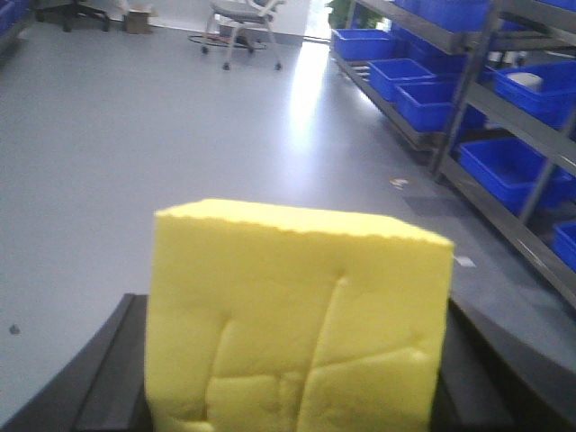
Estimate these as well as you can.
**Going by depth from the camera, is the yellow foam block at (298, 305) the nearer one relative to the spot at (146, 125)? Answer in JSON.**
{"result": true}

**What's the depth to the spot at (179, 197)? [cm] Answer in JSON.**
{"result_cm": 199.1}

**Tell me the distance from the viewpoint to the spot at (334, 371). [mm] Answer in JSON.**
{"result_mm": 79}

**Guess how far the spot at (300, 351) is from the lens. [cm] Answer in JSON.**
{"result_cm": 7.9}

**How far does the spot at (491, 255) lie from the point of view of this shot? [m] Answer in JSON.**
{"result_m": 1.976}

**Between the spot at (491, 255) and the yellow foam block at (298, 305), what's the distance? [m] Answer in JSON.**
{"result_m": 2.110}

